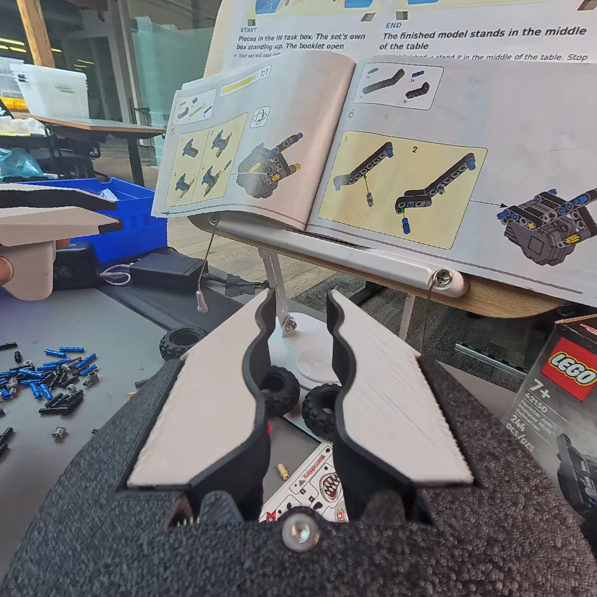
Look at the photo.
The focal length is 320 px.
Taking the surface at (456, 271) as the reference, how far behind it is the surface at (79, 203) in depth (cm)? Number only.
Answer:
4.2
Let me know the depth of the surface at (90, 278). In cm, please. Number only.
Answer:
49.2
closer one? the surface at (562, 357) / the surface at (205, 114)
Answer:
surface at (562, 357)
